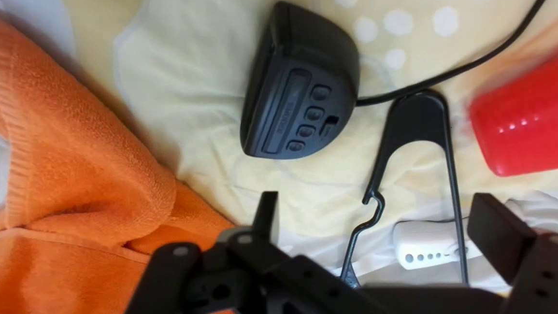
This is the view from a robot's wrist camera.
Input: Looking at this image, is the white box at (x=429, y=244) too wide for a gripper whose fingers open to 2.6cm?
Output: Yes
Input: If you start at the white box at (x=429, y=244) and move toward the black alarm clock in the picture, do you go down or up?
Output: up
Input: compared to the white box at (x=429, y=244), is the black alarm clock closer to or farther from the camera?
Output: closer
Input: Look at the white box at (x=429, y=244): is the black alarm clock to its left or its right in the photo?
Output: left
